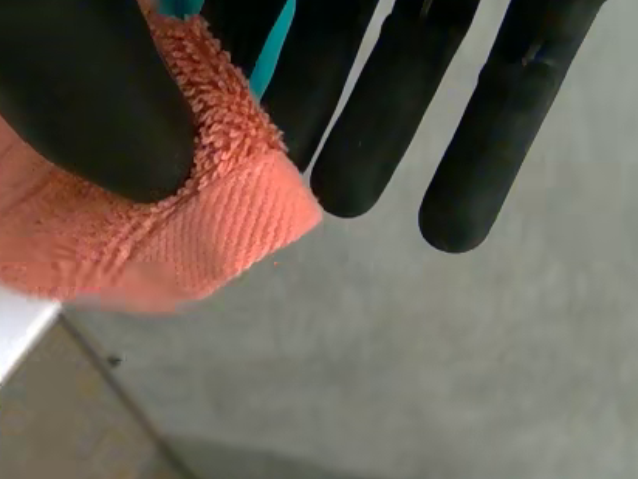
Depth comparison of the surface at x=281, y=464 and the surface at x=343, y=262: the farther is the surface at x=281, y=464.
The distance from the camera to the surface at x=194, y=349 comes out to 1.076 m.
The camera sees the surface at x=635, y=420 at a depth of 0.908 m.
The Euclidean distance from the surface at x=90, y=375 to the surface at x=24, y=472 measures 0.203 m.
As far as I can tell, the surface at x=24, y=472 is 1.003 m from the camera.
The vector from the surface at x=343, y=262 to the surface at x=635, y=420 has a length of 0.477 m.
